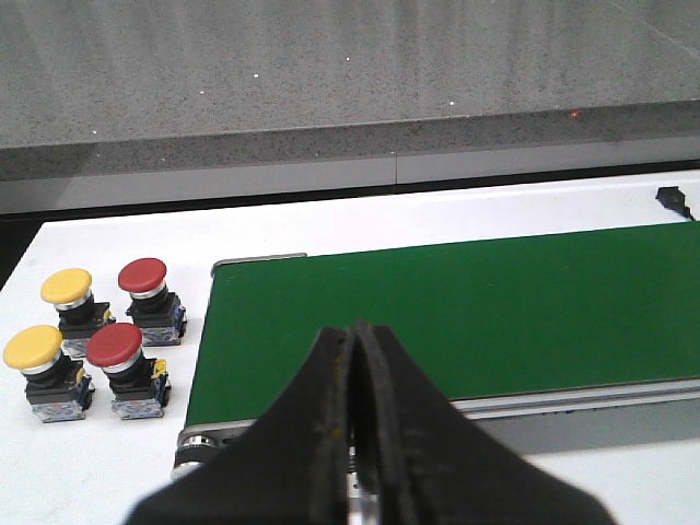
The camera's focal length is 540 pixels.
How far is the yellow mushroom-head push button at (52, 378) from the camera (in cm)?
41.9
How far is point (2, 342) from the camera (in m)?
0.48
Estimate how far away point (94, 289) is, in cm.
53.1
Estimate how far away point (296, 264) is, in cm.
44.0
